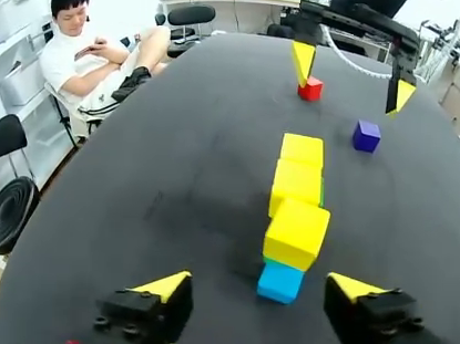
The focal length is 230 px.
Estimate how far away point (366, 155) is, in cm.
30.1
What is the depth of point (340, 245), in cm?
21.9
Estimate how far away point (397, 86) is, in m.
0.180
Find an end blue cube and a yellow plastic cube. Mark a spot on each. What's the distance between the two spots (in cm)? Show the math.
End blue cube: pixel (280, 281), depth ≈ 16.7 cm
Yellow plastic cube: pixel (299, 148), depth ≈ 16.9 cm
Difference across the image ≈ 10.1 cm
Depth difference = 16.9 − 16.7 = 0.2 cm
Distance = √(difference across the image² + depth difference²) = √(10.1² + 0.2²) = 10.1 cm
